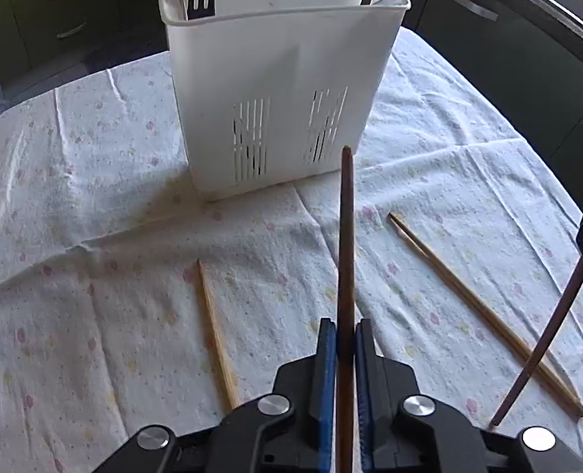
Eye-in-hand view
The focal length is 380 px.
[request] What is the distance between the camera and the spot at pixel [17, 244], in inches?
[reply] Looks like 10.5 in.
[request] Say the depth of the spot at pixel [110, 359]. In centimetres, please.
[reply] About 23.1 cm from the camera.
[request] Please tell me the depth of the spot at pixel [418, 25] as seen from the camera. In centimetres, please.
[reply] I'd estimate 72.8 cm.
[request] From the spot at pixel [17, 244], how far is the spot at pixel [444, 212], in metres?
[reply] I'd say 0.372 m.
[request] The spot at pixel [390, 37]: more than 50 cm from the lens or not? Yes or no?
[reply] No.
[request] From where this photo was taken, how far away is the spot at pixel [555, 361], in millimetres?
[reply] It's about 245 mm away.
